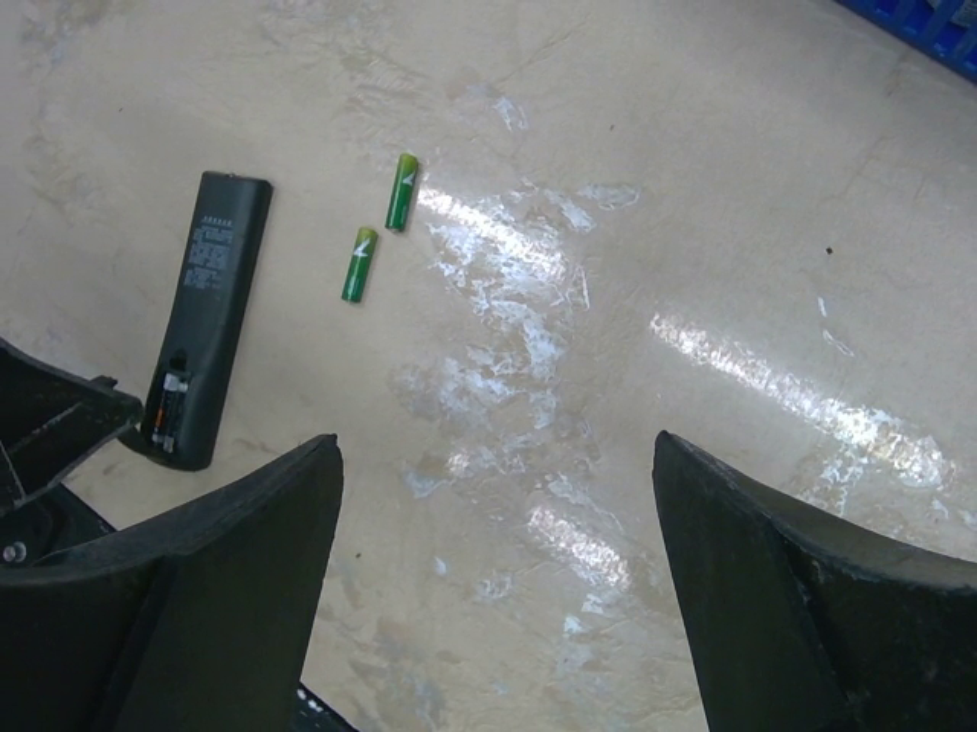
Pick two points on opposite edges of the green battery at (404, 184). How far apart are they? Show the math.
Actual span ≈ 4.4 cm
Endpoints: (394, 231), (410, 156)
Span in pixels = √((410 − 394)² + (231 − 156)²) = 77 px
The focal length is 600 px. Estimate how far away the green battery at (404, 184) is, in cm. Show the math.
Distance = focal length × actual span ÷ span in pixels = 600 × 4.4 ÷ 77 = 34.3 cm
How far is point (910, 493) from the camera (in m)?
0.272
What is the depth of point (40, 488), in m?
0.252
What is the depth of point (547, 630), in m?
0.313
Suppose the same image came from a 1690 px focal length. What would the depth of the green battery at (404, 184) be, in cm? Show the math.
Distance = focal length × actual span ÷ span in pixels = 1690 × 4.4 ÷ 77 = 96.6 cm
